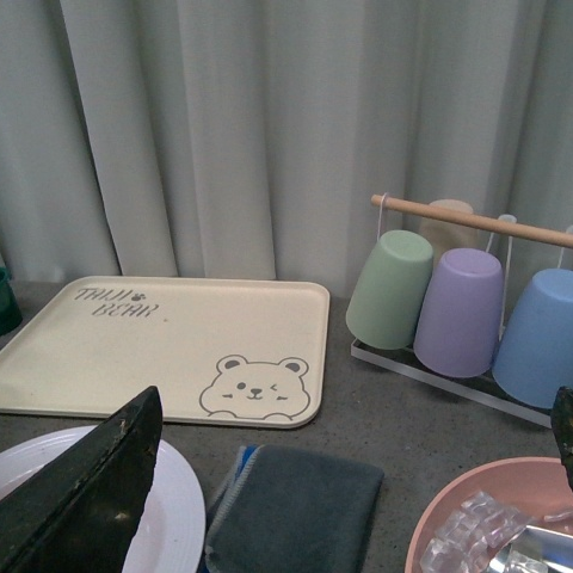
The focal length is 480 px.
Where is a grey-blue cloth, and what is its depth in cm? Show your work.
Position in the image: (293, 507)
Opposite edges: (213, 505), (370, 523)
Apparent span = sqrt((370 - 213)^2 + (523 - 505)^2) = 158 px
Physical span ≈ 12.8 cm
Distance = focal length * physical span / apparent span = 480 * 12.8 / 158 = 38.9 cm
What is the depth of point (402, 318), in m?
0.472
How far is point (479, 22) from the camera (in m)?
0.502
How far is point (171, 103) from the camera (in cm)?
58.6
